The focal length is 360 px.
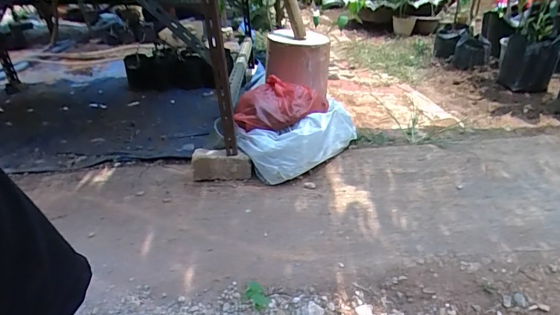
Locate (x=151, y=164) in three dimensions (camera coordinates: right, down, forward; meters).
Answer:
(-0.484, 0.027, 1.368)

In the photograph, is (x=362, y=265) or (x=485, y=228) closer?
(x=362, y=265)

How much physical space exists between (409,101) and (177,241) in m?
1.58

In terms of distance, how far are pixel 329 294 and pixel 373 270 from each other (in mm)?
132

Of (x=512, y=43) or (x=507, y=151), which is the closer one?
(x=507, y=151)

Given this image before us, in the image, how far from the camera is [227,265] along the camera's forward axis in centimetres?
92.0

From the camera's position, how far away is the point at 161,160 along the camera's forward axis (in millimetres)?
1378

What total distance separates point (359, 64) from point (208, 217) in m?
2.09

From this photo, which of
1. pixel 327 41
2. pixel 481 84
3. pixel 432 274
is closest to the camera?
pixel 432 274

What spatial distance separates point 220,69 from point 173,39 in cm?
151.9

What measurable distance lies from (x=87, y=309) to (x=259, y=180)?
0.61m

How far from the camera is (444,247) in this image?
0.95 meters

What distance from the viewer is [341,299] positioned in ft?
2.75

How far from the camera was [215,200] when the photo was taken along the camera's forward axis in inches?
45.42

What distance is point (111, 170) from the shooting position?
1.34m

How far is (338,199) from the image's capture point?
114.7cm

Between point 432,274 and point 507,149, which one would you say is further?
point 507,149

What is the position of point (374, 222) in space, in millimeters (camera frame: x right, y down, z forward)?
(276, 188, 1044)

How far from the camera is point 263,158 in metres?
1.20

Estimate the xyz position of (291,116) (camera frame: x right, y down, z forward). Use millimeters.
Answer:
(40, -142, 1242)

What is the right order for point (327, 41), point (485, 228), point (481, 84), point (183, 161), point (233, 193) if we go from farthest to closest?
point (481, 84) → point (327, 41) → point (183, 161) → point (233, 193) → point (485, 228)

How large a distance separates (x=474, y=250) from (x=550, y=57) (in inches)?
75.56

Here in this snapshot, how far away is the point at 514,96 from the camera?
209.3cm
